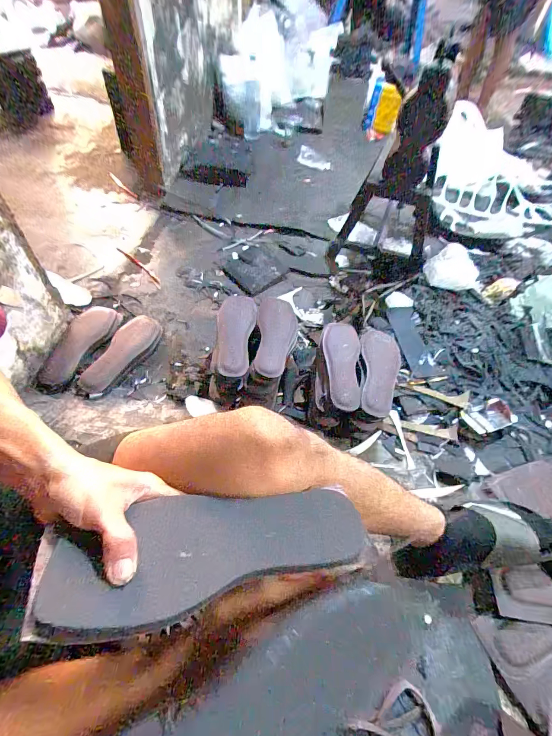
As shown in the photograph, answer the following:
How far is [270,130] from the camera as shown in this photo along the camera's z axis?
5.483 feet

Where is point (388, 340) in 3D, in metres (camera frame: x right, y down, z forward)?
(0.258, -0.063, 0.739)

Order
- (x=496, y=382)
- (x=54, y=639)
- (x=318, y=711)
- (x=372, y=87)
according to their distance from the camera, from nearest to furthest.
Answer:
(x=54, y=639)
(x=318, y=711)
(x=496, y=382)
(x=372, y=87)

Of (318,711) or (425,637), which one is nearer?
(318,711)

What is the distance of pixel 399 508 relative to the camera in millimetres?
446

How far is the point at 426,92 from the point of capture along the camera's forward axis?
744mm

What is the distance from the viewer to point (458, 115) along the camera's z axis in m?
1.392

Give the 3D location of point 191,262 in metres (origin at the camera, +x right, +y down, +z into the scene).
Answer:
(-0.279, -0.351, 1.075)

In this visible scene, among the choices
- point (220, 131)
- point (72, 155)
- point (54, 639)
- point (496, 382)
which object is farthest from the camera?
point (220, 131)

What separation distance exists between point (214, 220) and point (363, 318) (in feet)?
2.333

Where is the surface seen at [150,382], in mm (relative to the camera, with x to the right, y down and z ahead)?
(-309, 35, 799)

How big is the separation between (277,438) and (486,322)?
887 millimetres

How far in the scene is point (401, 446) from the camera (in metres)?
0.730

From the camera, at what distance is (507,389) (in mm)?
780

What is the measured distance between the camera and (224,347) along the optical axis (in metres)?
0.869

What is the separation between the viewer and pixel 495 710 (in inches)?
17.48

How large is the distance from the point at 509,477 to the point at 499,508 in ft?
0.408

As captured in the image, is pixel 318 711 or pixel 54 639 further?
pixel 318 711

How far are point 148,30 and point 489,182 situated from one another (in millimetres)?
1482

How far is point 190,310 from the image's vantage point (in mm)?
952

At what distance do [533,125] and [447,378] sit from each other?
2.171 metres

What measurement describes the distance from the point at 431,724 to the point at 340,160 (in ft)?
8.223
